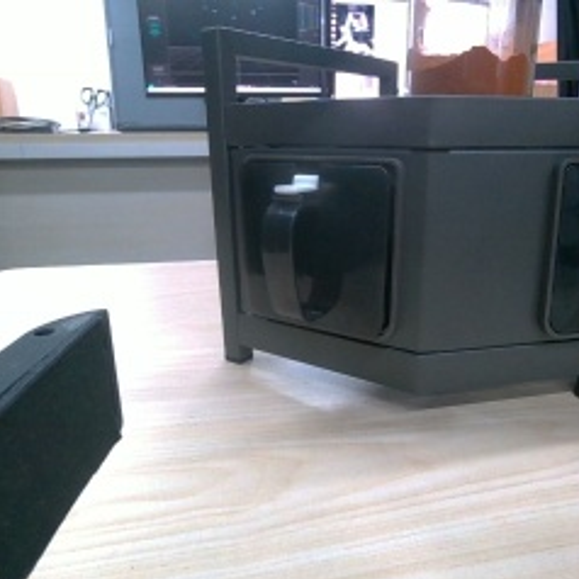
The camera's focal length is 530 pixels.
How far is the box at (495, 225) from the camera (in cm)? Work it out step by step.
Real size ~ 12.5 cm
Edges: (475, 387), (512, 97)
Apparent size = sqrt((512 - 475)**2 + (387 - 97)**2) = 292 px
Distance = focal length * real size / apparent size = 530 * 12.5 / 292 = 22.7 cm
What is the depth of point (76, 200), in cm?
149.0
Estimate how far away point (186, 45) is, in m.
1.762
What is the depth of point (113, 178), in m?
1.497
